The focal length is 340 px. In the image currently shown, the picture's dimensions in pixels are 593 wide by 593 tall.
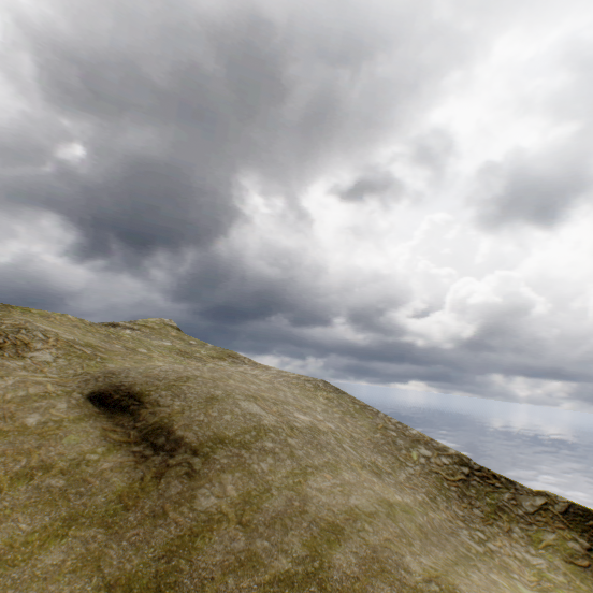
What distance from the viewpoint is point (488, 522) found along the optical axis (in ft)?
75.8

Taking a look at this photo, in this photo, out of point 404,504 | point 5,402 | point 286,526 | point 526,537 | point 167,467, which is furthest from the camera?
point 526,537

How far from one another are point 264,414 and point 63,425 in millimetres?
9759

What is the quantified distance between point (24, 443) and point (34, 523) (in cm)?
463

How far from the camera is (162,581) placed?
29.3 ft

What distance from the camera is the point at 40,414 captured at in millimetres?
15647

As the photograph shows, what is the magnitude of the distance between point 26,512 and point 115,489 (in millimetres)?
2497

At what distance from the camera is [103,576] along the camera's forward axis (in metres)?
8.82

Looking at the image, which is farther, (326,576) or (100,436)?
(100,436)

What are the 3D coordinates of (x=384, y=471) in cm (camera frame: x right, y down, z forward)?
(587, 1191, 2257)

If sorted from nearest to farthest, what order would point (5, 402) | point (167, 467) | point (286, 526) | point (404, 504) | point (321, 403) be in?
1. point (286, 526)
2. point (167, 467)
3. point (5, 402)
4. point (404, 504)
5. point (321, 403)

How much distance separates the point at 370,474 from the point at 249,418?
808 cm

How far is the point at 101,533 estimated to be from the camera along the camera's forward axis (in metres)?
10.2

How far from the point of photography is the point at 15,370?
19758 mm

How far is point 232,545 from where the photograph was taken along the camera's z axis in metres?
10.3

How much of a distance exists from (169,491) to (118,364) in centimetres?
1594

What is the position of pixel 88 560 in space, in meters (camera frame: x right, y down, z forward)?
(-5.78, 7.40, 9.19)

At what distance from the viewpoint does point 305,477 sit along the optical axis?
48.6 ft

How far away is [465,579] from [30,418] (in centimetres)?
1890

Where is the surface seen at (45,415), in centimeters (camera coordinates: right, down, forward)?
(-1164, 564, 1565)

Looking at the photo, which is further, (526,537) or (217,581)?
(526,537)

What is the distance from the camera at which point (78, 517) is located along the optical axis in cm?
1060

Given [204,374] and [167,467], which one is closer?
[167,467]
